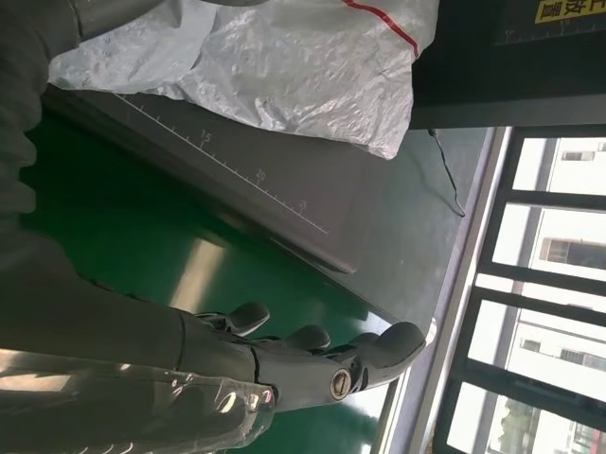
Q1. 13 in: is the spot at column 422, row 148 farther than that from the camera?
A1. Yes.

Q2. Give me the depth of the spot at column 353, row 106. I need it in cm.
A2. 27.5

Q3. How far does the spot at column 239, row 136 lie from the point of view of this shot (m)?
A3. 0.262

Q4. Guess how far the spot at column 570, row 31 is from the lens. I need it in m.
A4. 0.298

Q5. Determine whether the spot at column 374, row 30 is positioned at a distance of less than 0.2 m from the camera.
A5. No.

